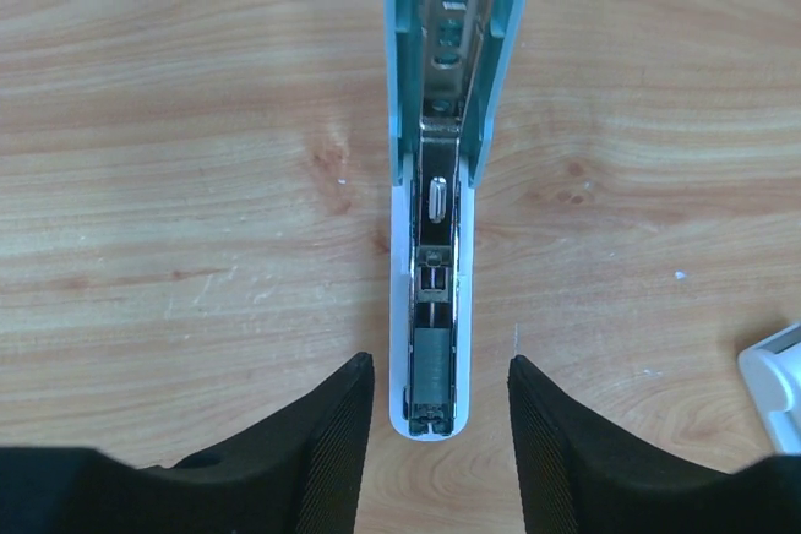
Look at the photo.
In a straight line, how far is the stapler from the fingertips?
0.083 metres

